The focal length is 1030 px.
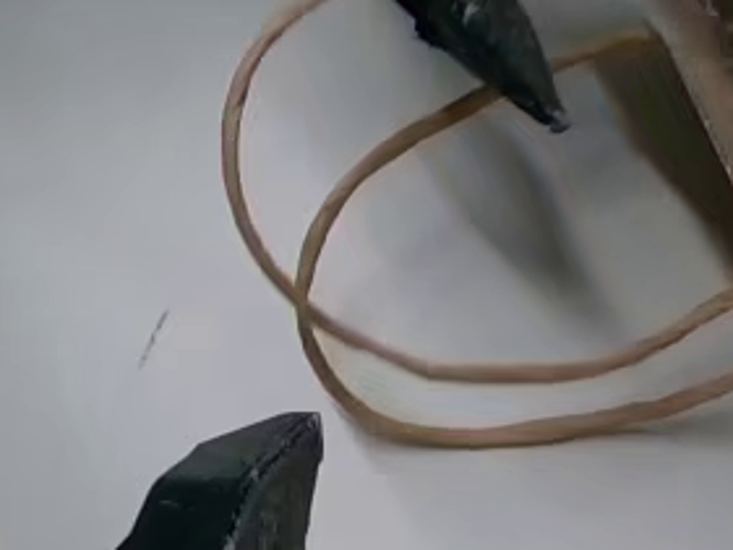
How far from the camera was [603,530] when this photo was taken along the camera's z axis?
17.6cm

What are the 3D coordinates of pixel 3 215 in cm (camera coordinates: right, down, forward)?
(-8.4, -1.4, 24.9)

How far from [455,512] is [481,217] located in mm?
71

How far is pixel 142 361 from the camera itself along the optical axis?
8.48 inches

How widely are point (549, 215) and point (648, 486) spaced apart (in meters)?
0.07

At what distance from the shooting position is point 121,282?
0.752ft

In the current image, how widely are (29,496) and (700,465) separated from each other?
0.13m

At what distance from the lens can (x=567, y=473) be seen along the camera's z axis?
18.5cm

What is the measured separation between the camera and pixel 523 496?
18.3cm

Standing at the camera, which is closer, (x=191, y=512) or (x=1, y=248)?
(x=191, y=512)

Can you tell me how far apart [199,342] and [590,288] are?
0.08 meters

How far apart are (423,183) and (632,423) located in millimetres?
76

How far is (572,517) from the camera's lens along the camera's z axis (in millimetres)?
179

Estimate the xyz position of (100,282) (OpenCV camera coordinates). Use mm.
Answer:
(-58, 2, 230)

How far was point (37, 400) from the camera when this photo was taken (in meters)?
0.21

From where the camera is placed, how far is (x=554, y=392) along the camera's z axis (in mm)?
196

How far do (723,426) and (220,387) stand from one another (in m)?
0.10

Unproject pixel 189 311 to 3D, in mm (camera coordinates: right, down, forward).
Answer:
(-37, 8, 221)

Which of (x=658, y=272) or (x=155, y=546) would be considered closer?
(x=155, y=546)

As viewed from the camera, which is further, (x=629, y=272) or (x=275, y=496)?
(x=629, y=272)

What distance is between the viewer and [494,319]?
0.686ft
